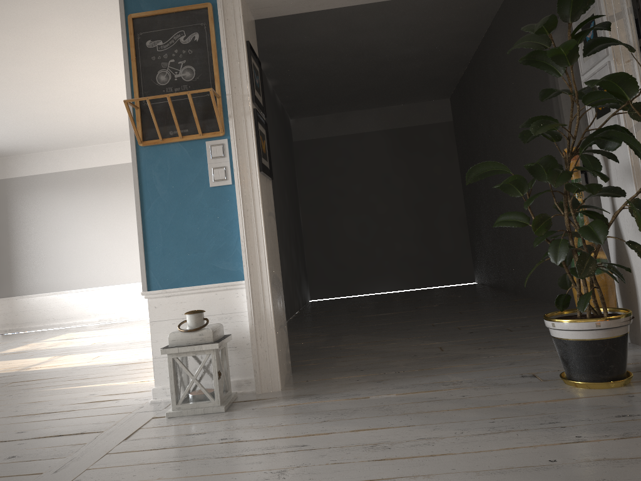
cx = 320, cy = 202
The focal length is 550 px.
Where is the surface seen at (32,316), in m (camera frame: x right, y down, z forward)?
(-4.83, 1.91, 9.28)

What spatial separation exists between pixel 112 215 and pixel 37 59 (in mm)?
4084

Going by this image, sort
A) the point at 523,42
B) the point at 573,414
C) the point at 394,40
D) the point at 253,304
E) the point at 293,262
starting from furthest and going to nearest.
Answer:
the point at 293,262
the point at 394,40
the point at 253,304
the point at 523,42
the point at 573,414

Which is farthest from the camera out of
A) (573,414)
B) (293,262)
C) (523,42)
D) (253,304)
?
(293,262)

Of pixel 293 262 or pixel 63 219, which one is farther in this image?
pixel 63 219

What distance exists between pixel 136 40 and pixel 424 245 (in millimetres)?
6518

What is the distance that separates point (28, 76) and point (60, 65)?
500mm

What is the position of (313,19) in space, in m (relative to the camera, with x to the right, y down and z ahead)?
(-0.06, -1.80, 5.47)

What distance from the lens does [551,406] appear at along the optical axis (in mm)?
2159

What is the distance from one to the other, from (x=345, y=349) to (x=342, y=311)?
2.69 meters

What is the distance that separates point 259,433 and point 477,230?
21.0 ft

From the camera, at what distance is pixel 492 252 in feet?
24.0

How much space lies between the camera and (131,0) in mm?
3210

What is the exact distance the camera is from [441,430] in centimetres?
202

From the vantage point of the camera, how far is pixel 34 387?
3.85 metres

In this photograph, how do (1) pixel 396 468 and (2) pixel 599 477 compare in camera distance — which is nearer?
(2) pixel 599 477

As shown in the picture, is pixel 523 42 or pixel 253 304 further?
pixel 253 304

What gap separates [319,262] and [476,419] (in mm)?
6903

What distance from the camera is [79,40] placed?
5.33 m

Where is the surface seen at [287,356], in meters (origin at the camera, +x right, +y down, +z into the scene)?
(-0.20, 0.89, 3.23)

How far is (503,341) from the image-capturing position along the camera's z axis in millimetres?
3583

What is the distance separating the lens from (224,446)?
2.11m

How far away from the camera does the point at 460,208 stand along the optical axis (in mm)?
8877
